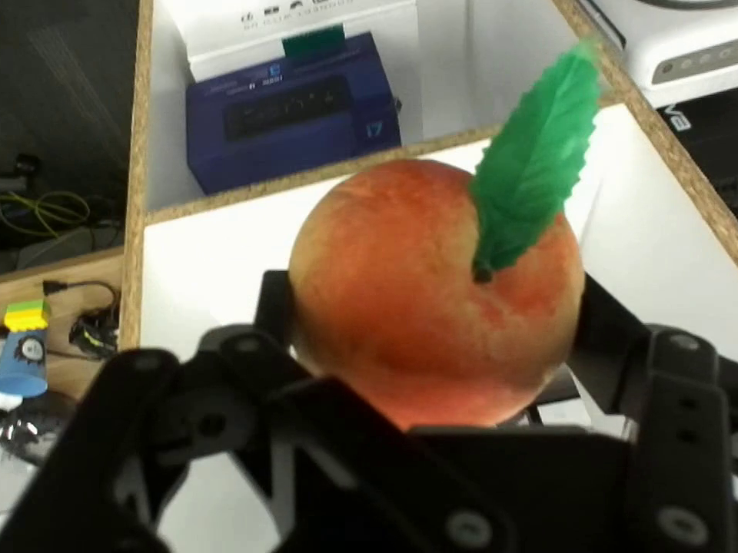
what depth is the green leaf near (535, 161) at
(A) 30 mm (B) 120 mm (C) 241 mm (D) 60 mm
(B) 120 mm
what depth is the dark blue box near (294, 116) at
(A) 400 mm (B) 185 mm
(A) 400 mm
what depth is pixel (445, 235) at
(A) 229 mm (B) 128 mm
(B) 128 mm
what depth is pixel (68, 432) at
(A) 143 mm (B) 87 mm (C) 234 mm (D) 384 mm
(B) 87 mm
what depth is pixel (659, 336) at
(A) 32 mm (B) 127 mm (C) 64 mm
(B) 127 mm
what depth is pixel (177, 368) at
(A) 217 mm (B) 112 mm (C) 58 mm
(B) 112 mm
